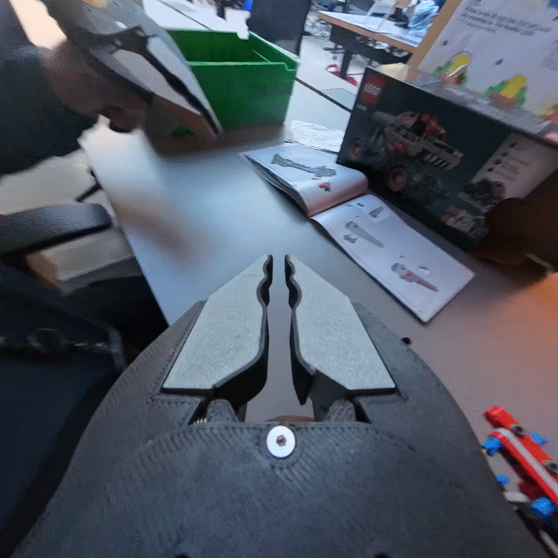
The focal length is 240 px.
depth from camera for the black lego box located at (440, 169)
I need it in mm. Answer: 312 mm
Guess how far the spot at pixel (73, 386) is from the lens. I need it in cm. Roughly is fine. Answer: 22 cm
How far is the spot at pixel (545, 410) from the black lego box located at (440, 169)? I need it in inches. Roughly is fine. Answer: 11 in
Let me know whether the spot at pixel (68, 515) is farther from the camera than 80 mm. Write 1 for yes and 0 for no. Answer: 0
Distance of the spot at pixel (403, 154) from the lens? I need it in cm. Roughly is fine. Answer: 34 cm
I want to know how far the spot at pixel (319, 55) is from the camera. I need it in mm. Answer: 4056 mm
